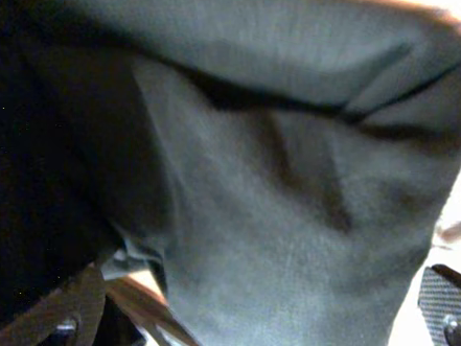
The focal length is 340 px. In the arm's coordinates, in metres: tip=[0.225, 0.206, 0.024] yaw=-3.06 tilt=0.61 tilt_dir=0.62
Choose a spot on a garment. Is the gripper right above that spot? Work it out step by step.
Garment: at (262, 107)
Spot straight below the gripper: (289, 237)
Offset right in the picture ~ -0.017 m
Offset up in the picture ~ 0.036 m
Picture right, in the arm's axes = (cos(yaw), sin(yaw)) = (cos(-3.06), sin(-3.06)) = (-0.997, -0.082)
Picture up, in the arm's axes = (-sin(yaw), cos(yaw)) = (0.082, -0.997)
Move = offset right * picture right + offset up * picture up = -0.017 * (-0.997, -0.082) + 0.036 * (0.082, -0.997) = (0.020, -0.034) m
Goal = tip + move = (0.225, 0.206) + (0.020, -0.034) = (0.245, 0.172) m
Distance to move = sqrt(0.020**2 + (-0.034)**2) = 0.039 m
Lined up (within 0.02 m)? 0.039 >= 0.02, so no
